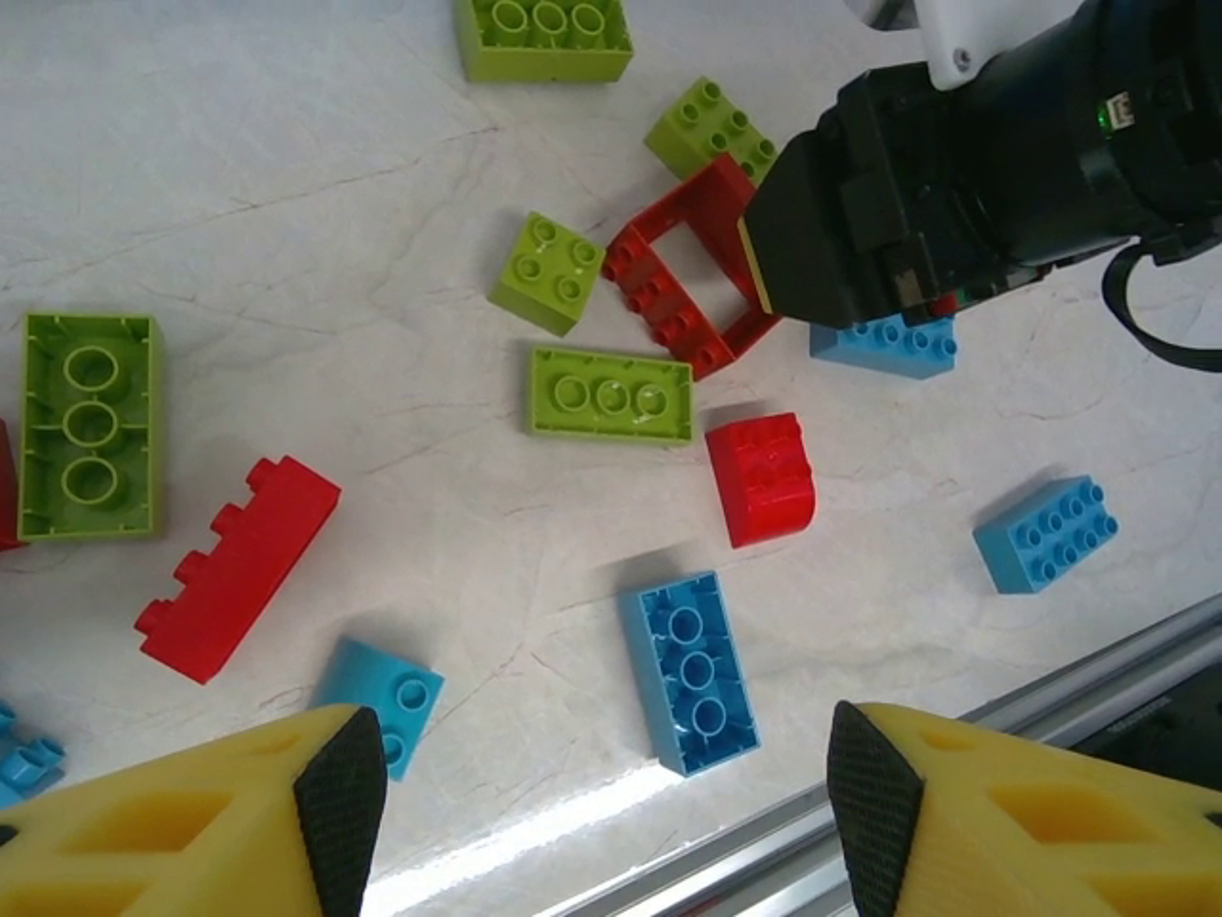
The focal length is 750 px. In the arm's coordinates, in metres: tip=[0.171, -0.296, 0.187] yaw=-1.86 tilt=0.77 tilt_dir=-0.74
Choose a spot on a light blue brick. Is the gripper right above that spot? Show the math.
Light blue brick: pixel (692, 673)
Where the gripper would land: (415, 682)
Error right in the image ~ 0.098 m
Error up in the image ~ 0.000 m
Image right, in the arm's axes = (cos(yaw), sin(yaw)) = (cos(-1.86), sin(-1.86)) = (-0.285, -0.958)
Image up, in the arm's axes = (-sin(yaw), cos(yaw)) = (0.958, -0.285)
Move = error right * image right + error up * image up = 0.098 * (-0.285, -0.958) + 0.000 * (0.958, -0.285) = (-0.028, -0.094) m
Goal = tip + move = (0.171, -0.296) + (-0.028, -0.094) = (0.143, -0.390) m
Length of the move = sqrt((-0.028)**2 + (-0.094)**2) = 0.098 m
Lined up (within 0.02 m)? 0.098 >= 0.02, so no
